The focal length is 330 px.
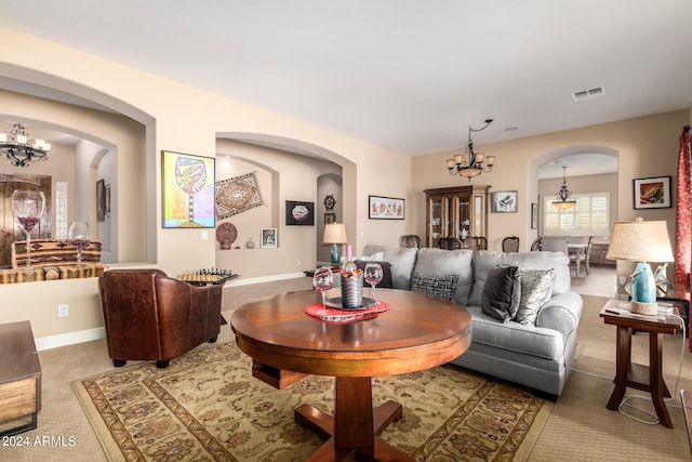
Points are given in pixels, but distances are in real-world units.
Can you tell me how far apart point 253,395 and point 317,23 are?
2797 millimetres

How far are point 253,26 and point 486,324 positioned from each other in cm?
292

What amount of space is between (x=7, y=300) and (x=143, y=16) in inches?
104

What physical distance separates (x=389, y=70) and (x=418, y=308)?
2.69m

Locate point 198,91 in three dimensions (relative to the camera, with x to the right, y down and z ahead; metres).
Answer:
(-1.73, -1.63, 3.88)

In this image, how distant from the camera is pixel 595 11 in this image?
245cm

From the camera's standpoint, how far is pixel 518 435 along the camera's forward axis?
1.79 metres

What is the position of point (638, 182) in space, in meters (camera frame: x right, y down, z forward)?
(4.21, -0.70, 4.78)

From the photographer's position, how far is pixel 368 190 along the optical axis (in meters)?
6.33

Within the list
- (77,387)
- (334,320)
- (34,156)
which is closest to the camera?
(334,320)

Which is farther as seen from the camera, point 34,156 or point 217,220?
point 217,220

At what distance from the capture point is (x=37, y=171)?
21.0 ft

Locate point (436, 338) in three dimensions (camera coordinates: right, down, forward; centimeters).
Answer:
(33, 39, 120)

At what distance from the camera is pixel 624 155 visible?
4945 mm

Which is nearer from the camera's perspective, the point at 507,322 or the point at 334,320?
the point at 334,320

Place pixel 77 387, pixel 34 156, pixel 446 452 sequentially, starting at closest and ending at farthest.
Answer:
pixel 446 452 → pixel 77 387 → pixel 34 156

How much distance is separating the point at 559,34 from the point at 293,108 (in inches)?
120

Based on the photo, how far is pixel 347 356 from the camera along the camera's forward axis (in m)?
1.07

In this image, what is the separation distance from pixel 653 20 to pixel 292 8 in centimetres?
276

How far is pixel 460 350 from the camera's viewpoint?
125cm

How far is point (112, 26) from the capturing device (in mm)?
2691

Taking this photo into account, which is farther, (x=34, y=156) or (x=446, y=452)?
(x=34, y=156)

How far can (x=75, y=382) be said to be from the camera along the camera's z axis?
239 cm
